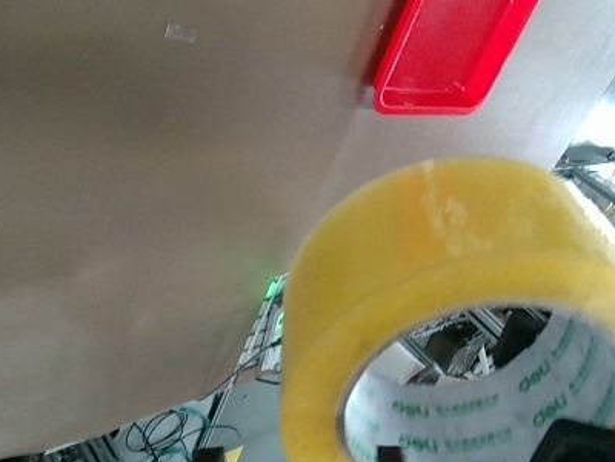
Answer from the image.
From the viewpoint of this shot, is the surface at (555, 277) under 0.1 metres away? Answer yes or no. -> No.
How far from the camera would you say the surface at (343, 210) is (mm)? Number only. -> 222
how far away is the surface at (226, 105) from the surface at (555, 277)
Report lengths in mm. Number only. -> 545
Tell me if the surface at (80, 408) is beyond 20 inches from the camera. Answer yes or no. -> Yes.
